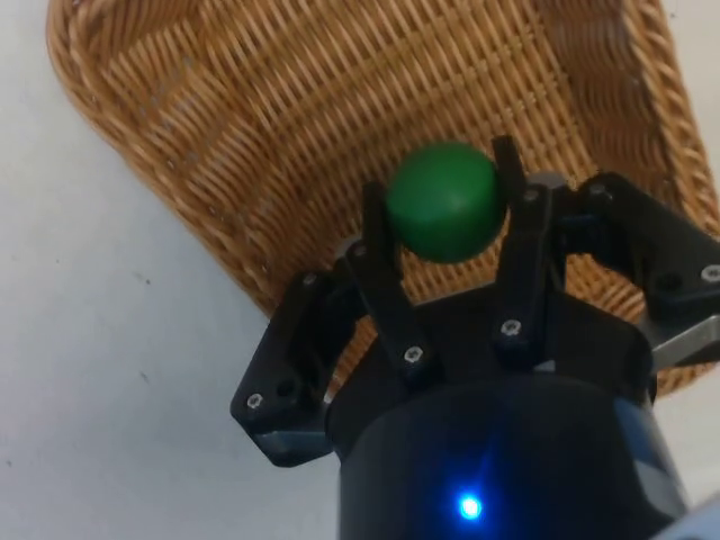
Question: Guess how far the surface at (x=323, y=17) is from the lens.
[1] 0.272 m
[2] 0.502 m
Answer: 1

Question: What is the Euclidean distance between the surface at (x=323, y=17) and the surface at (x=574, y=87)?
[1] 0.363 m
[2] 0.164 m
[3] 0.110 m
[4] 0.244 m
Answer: 3

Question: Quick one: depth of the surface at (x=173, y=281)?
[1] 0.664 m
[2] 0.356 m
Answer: 2

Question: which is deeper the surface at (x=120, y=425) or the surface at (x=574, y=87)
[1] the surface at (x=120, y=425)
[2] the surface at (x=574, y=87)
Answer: 1

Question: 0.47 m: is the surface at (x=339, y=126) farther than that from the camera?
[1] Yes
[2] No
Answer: 2

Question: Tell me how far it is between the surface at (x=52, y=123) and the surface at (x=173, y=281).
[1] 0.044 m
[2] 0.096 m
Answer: 2

